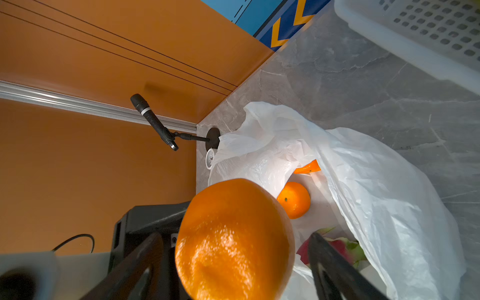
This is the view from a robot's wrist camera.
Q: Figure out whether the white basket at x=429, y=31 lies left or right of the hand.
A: Right, no doubt.
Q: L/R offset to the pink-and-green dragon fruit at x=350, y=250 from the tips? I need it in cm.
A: About 18.4 centimeters to the right.
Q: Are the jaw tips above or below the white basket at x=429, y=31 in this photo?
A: The jaw tips appear below the white basket at x=429, y=31 in the photo.
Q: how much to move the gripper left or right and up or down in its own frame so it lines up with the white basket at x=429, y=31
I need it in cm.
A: Move 29.4 centimeters to the right and 11.6 centimeters up.
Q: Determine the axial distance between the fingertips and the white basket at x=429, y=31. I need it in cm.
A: 23.0 centimeters.
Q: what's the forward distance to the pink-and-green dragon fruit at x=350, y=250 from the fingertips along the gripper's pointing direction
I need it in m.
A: 0.101 meters more.
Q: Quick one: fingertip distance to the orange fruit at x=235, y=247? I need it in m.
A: approx 0.015 meters
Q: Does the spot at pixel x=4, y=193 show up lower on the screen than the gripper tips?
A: No.
